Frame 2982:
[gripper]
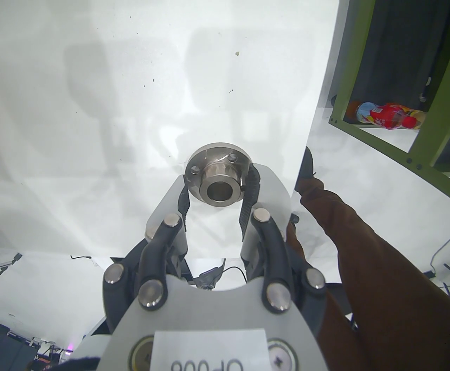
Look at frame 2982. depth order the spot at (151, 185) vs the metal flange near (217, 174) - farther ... The spot at (151, 185).
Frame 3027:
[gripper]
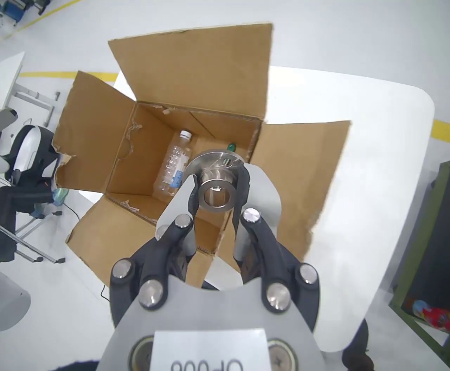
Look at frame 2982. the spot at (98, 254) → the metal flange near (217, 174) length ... 8 in.
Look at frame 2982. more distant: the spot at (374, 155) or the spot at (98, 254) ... The spot at (374, 155).
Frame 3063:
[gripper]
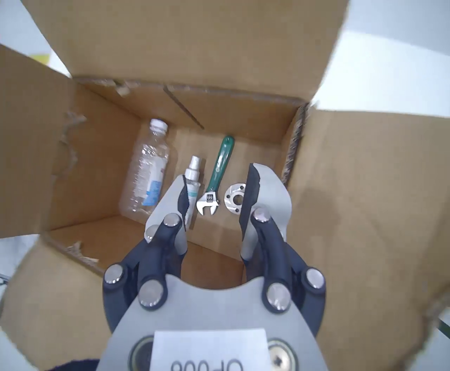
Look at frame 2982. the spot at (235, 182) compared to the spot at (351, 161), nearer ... The spot at (235, 182).
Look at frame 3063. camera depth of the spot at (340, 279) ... 4 in.
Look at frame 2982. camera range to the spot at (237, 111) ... 4 in.
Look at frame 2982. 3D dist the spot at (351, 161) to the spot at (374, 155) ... 5 in.
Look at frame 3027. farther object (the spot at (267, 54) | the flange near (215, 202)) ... The spot at (267, 54).
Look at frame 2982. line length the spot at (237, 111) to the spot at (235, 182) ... 2 in.
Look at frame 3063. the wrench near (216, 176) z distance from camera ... 12 in.
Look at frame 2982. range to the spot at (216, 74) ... 4 in.
